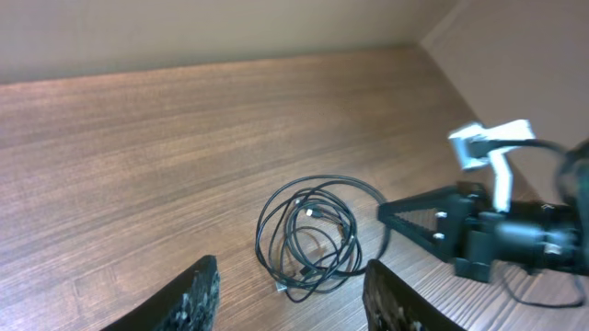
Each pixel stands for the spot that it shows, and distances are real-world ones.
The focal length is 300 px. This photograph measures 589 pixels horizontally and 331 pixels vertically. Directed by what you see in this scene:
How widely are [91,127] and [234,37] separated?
28.0cm

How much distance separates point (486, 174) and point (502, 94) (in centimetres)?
25.9

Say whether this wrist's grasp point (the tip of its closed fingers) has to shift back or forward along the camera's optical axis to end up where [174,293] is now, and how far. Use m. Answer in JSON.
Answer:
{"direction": "back", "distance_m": 0.028}

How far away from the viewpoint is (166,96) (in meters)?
0.48

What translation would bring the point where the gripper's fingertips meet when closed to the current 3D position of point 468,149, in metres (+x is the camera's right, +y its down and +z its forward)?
(0.152, -0.048, 0.161)

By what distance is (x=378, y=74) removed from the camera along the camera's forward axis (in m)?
0.74

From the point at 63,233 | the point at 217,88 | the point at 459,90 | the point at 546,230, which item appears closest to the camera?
the point at 546,230

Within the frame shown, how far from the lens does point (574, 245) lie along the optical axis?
23.1 centimetres

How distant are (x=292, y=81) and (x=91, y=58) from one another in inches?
13.47

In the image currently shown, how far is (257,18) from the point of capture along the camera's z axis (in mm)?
525

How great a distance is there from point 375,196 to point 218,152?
0.29 meters

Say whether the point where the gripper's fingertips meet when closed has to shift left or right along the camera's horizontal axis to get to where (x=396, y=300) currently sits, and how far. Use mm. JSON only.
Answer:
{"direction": "right", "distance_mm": 24}

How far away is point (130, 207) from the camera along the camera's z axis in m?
0.38

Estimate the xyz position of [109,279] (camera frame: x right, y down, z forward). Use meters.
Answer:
(-0.212, 0.131, 0.339)

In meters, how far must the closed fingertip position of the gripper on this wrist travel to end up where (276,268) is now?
0.34

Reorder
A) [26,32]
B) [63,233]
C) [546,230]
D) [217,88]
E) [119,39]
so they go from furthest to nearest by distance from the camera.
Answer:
[217,88] > [119,39] > [26,32] > [63,233] > [546,230]

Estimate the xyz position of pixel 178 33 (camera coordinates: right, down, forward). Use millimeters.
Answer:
(-187, -212, 474)

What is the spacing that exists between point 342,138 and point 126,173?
1.243 feet

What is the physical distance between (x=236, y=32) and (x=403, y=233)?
440mm

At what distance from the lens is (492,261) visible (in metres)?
0.24

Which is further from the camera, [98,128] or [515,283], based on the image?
[515,283]

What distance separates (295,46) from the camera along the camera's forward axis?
64.7 cm

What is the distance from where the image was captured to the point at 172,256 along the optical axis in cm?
37.6

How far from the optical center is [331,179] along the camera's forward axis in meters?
0.53

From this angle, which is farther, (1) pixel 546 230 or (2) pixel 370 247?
(2) pixel 370 247

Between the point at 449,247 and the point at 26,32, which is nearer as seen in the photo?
the point at 449,247

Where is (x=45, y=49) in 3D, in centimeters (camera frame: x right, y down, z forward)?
(-33.3, -15.6, 39.4)
